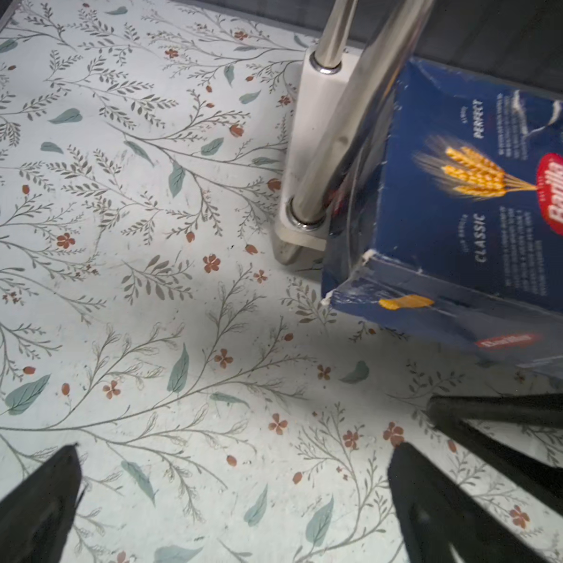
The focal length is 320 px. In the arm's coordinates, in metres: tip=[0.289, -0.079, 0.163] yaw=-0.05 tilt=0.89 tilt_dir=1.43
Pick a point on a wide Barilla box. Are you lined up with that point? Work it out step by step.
Wide Barilla box: at (490, 219)
Going straight down, the gripper lands at: (209, 445)
Offset right in the picture ≈ 0.139 m
Offset up in the picture ≈ 0.101 m
Picture right, in the arm's axes = (cos(yaw), sin(yaw)) = (cos(-0.05), sin(-0.05)) = (0.999, -0.050)
Picture up, in the arm's axes = (-sin(yaw), cos(yaw)) = (0.050, 0.999)
Move = offset right · picture right + offset up · picture up = 0.139 · (0.999, -0.050) + 0.101 · (0.050, 0.999) = (0.144, 0.094) m
New position = tip + move = (0.289, -0.079) + (0.144, 0.094) = (0.433, 0.015) m
Length of the move = √(0.144² + 0.094²) = 0.172 m
Lined up (within 0.02 m)? 0.172 ≥ 0.02, so no
